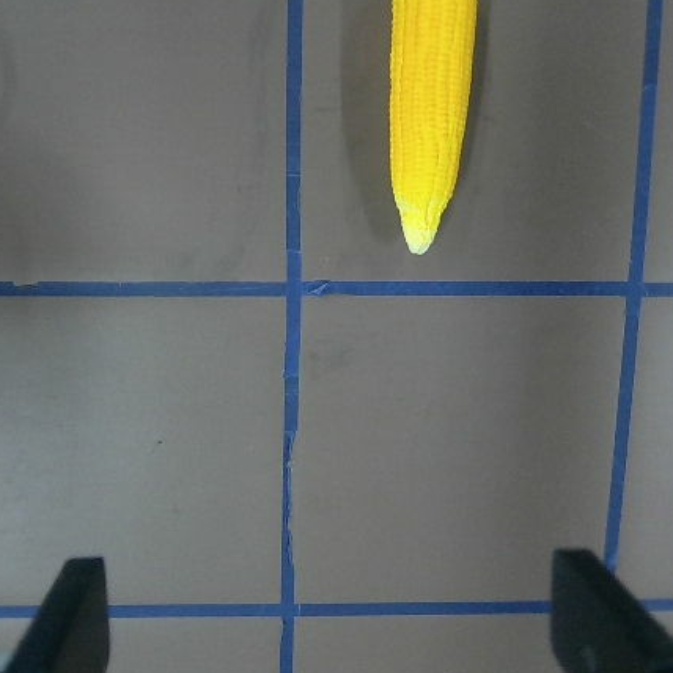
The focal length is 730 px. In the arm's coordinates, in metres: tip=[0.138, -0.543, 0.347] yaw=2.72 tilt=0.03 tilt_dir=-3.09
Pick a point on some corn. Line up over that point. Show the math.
Corn: pixel (434, 87)
Where the gripper would land: (276, 346)
Offset right in the image ≈ 0.098 m
Offset up in the image ≈ 0.163 m
Image right, in the arm's axes = (cos(yaw), sin(yaw)) = (cos(2.72), sin(2.72)) = (-0.912, 0.409)
Image up, in the arm's axes = (-sin(yaw), cos(yaw)) = (-0.409, -0.912)
Move = offset right * image right + offset up * image up = 0.098 * (-0.912, 0.409) + 0.163 * (-0.409, -0.912) = (-0.156, -0.109) m
Target = tip + move = (0.138, -0.543) + (-0.156, -0.109) = (-0.018, -0.652) m
Length of the move = sqrt((-0.156)^2 + (-0.109)^2) = 0.190 m
Lined up already (within 0.02 m)? 0.190 >= 0.02, so no
